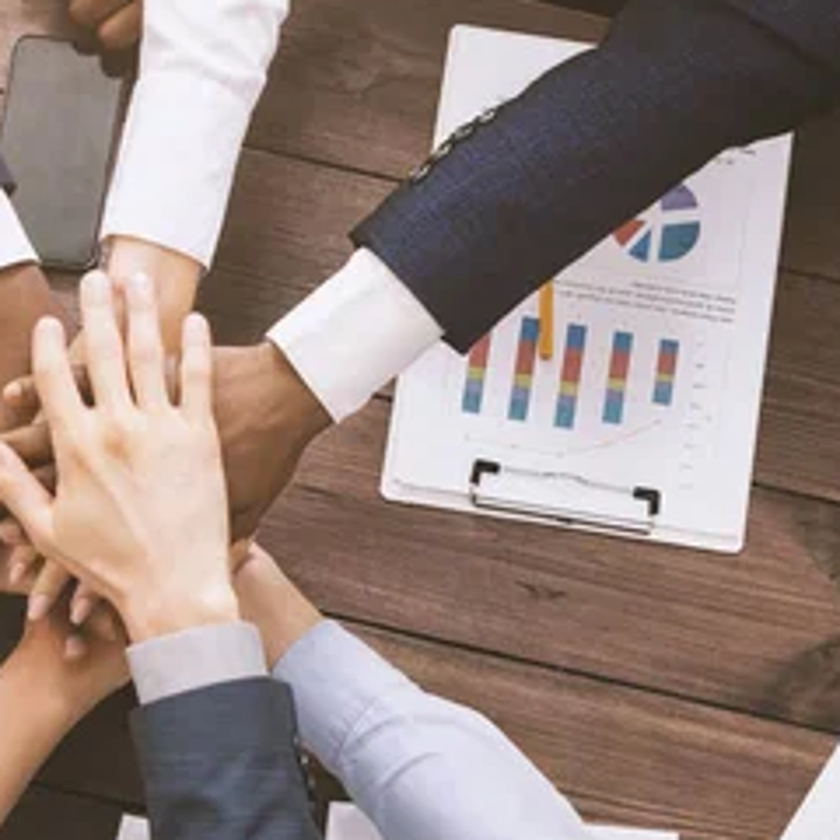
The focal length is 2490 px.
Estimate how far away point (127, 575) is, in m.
1.376
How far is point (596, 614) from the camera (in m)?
1.476
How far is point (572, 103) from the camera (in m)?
1.427
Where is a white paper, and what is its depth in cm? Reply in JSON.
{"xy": [614, 344], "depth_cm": 149.7}
